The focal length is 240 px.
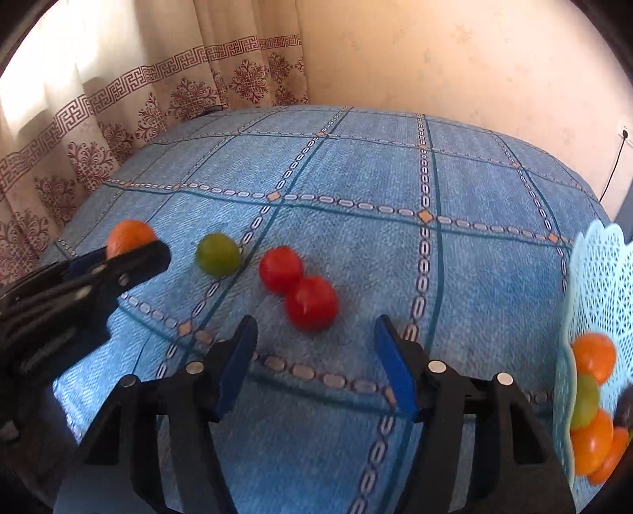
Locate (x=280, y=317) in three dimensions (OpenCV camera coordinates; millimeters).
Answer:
(-19, 33, 134)

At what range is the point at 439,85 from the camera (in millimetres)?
638

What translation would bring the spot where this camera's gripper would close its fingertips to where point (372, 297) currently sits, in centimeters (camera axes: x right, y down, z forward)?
(3.2, -1.5, 0.6)

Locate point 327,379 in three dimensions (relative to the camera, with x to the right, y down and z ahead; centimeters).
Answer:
(0.7, 5.9, 11.0)

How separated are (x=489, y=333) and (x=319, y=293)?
0.330 feet

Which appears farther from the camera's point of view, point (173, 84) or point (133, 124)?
point (173, 84)

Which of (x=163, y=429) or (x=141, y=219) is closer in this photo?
(x=163, y=429)

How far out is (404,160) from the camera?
219 mm

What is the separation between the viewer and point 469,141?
0.250m

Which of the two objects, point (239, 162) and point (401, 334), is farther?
point (239, 162)

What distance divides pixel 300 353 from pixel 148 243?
9.9 centimetres

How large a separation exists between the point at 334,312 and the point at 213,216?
14.1cm

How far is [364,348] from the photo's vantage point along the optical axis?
11.7 cm

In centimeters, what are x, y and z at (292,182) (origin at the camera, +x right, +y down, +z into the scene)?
(-1.8, -6.8, 21.1)

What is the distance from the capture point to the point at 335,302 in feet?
0.387

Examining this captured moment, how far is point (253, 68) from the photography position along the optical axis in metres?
0.511

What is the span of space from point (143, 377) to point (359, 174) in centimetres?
23.2

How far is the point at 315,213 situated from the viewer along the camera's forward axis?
0.602 feet

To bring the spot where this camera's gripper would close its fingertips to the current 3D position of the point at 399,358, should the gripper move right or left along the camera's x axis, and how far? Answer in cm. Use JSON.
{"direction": "right", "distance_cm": 3.1}

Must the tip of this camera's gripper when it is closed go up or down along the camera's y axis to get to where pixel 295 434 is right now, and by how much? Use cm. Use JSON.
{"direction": "down", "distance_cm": 4.6}

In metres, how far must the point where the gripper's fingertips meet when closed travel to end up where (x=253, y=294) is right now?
0.044

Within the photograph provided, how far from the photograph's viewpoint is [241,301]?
14.2cm

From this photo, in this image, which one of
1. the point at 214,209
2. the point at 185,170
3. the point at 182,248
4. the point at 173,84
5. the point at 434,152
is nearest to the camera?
the point at 182,248

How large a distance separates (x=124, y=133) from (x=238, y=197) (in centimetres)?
42.9

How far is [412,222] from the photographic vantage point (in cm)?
16.7

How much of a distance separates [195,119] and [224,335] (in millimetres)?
501

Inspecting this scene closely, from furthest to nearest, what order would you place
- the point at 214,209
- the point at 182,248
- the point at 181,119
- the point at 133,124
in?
the point at 181,119
the point at 133,124
the point at 214,209
the point at 182,248
